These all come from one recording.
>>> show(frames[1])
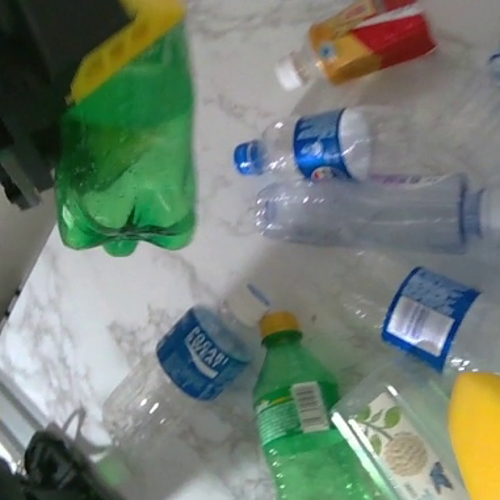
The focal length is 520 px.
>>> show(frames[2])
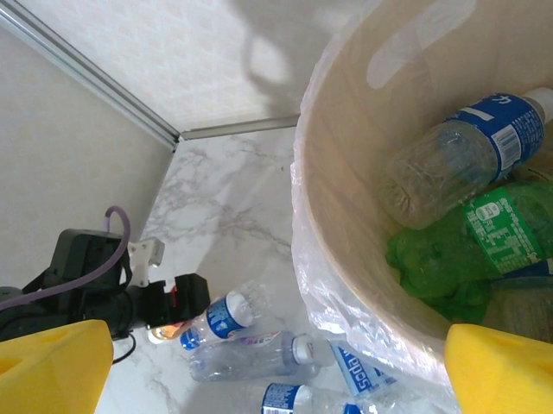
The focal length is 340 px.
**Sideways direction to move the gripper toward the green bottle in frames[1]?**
left

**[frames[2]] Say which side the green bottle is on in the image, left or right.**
right

